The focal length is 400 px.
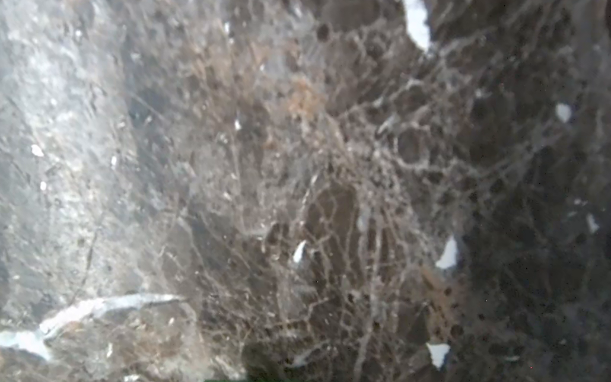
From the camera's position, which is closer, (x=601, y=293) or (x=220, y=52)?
(x=220, y=52)

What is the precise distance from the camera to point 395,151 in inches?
4.28

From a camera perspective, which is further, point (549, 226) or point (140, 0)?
point (549, 226)

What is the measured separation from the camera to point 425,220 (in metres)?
0.113

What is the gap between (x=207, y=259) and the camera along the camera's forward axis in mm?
107

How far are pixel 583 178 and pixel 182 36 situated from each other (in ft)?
0.348

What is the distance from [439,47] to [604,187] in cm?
5.6

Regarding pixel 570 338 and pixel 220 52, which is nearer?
pixel 220 52

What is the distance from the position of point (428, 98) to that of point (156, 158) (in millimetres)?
69

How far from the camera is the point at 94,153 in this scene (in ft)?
0.324

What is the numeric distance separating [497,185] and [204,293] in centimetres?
8.2

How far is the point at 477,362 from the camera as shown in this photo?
12.2 centimetres

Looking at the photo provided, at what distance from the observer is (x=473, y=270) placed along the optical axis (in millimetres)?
117

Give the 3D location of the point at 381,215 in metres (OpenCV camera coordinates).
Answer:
(0.019, 0.007, 0.111)

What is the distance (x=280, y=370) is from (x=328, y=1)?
0.303 feet

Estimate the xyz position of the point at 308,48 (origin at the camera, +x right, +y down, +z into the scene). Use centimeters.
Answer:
(0.0, -3.1, 10.2)

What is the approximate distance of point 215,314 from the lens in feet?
0.361

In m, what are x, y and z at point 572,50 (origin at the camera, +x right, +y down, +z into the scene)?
(0.061, -0.029, 0.110)

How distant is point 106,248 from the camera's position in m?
0.103

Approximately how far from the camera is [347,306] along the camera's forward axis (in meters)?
0.114

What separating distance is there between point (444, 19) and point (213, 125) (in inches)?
2.30
